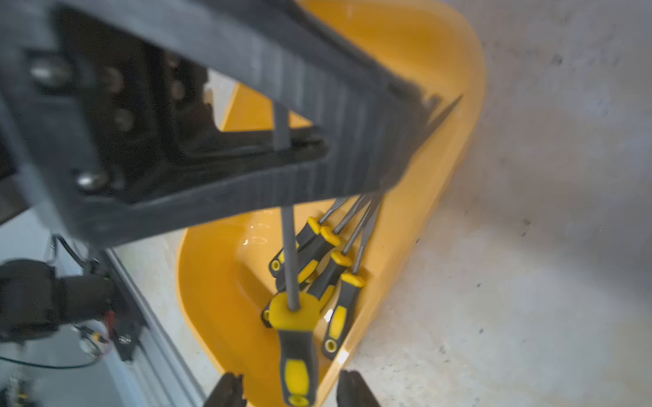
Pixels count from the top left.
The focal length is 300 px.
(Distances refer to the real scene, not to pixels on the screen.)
Operator: how far apart point x=404, y=337 and point x=341, y=100
Tell me briefly.
Robot: approx 19.3 cm
Operator: how far apart point x=448, y=388 and point x=555, y=192
Tell me briefly.
Robot: approx 12.2 cm
Operator: how far apart point x=576, y=219 and point x=646, y=5
Tell me briefly.
Robot: approx 10.2 cm
Operator: Taking 2.6 cm as the threshold, is point x=341, y=100 beyond it from the camera?
Robot: yep
Operator: Which of these is closer to the viewer: point x=404, y=337 or point x=576, y=219? Tell me briefly.
Robot: point x=576, y=219
